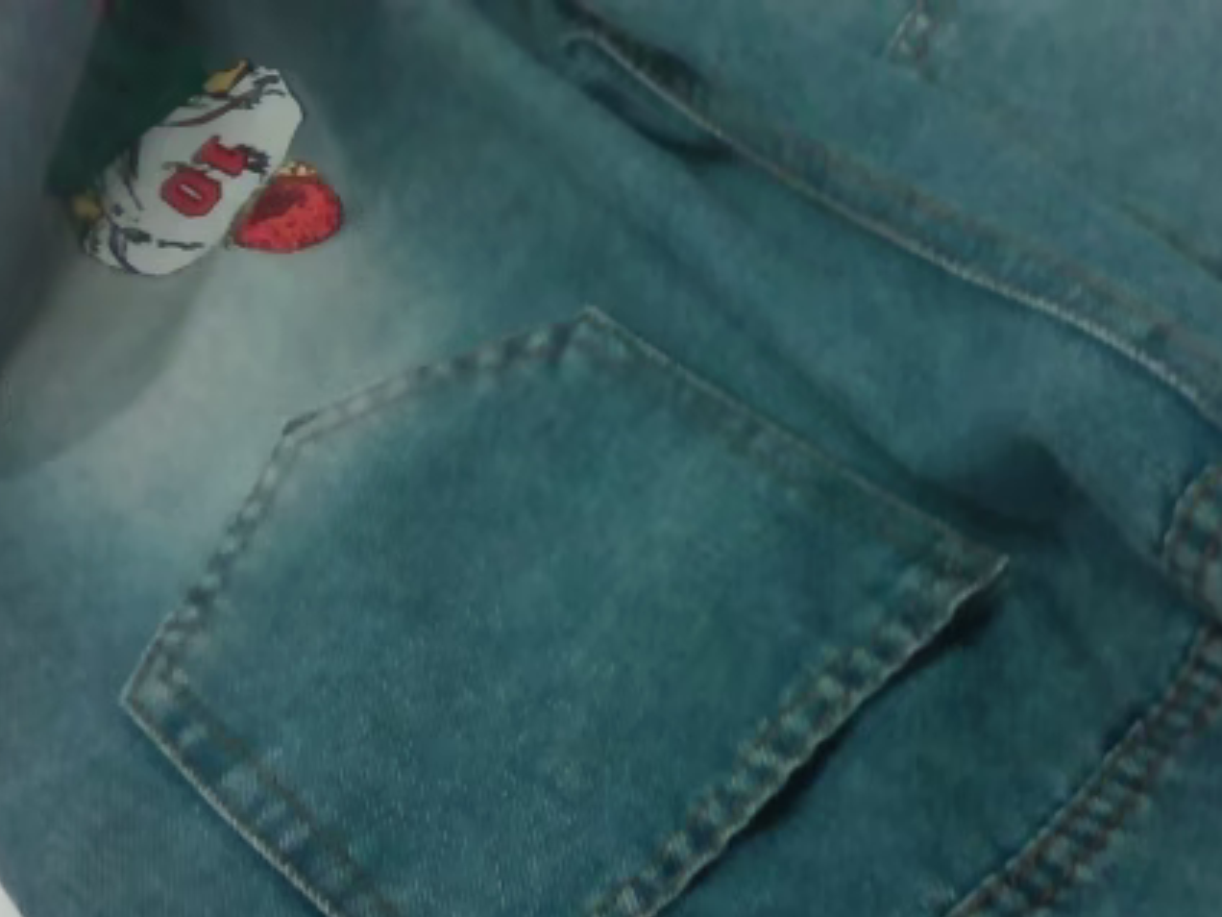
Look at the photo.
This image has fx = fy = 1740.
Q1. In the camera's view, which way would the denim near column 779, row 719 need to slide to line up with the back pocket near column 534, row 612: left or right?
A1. Left.

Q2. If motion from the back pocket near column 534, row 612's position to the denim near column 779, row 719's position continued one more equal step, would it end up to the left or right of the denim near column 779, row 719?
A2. Right.

